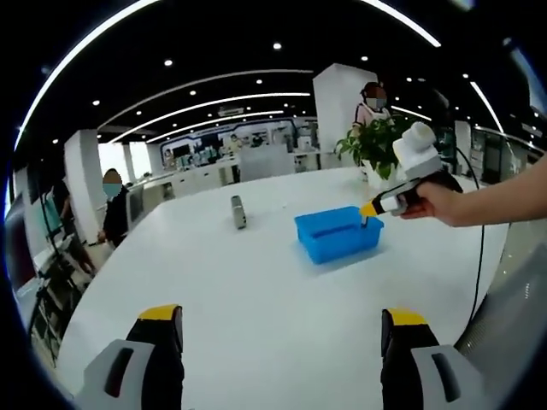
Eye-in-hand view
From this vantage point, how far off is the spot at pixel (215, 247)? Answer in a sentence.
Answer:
The spot at pixel (215, 247) lies at roughly 43.0 centimeters from the camera.
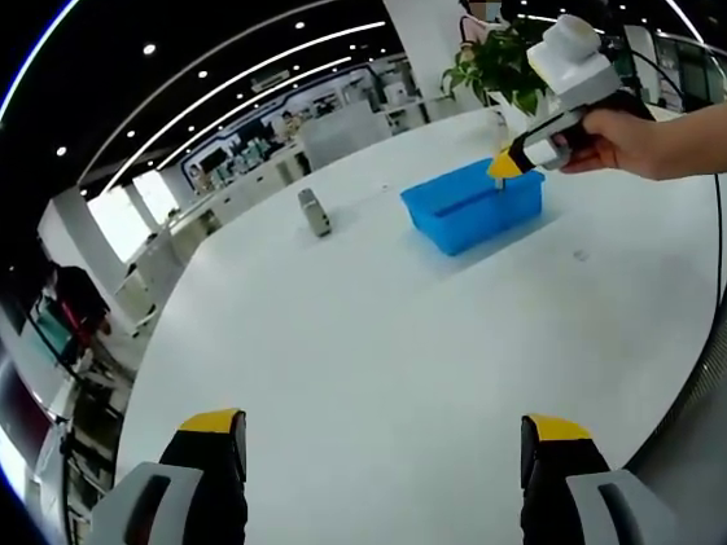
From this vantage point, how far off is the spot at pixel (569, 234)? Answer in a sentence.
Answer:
The spot at pixel (569, 234) lies at roughly 25.1 centimeters from the camera.
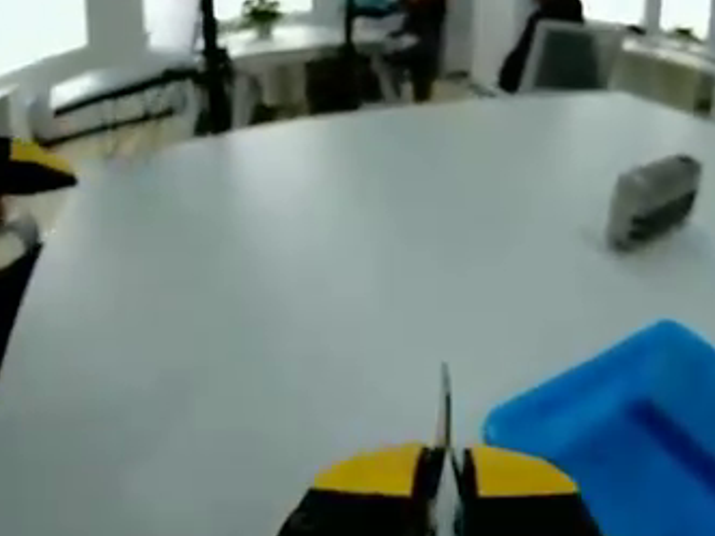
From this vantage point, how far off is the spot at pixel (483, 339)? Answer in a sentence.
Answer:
The spot at pixel (483, 339) lies at roughly 27.3 centimeters from the camera.
